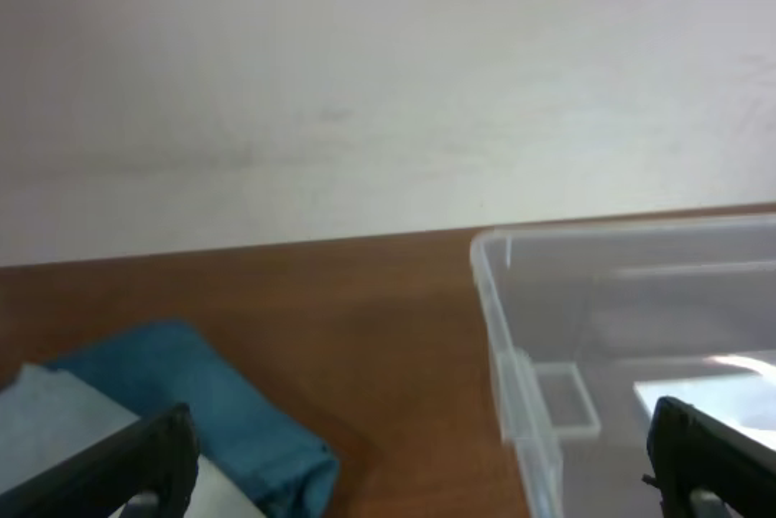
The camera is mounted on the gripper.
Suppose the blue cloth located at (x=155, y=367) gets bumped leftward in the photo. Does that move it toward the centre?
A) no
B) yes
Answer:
A
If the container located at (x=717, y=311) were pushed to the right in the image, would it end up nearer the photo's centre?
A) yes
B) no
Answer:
B
